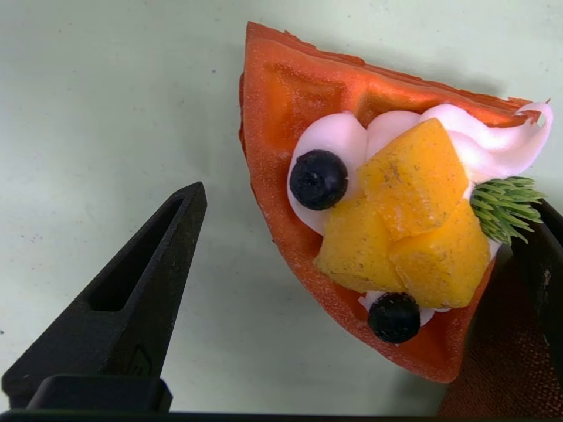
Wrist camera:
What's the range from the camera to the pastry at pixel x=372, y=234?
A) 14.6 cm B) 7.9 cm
B
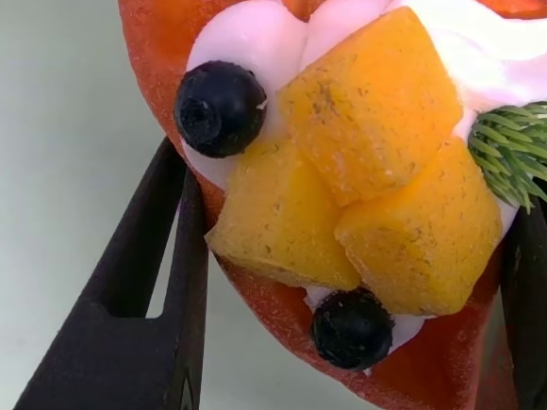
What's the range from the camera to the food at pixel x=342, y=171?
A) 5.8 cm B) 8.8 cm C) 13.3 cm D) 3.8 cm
B
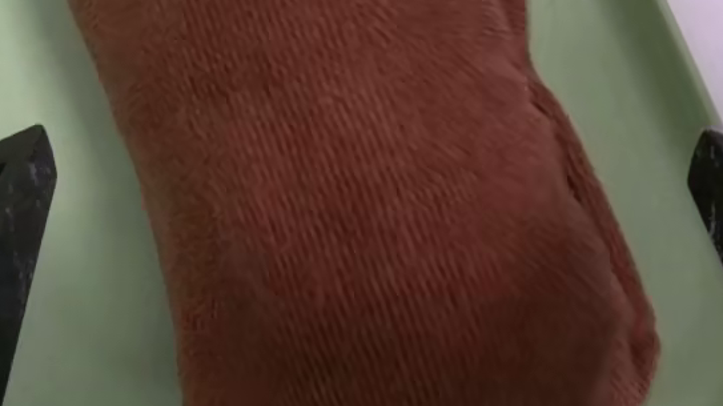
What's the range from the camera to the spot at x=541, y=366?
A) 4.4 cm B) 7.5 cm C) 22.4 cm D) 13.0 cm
D
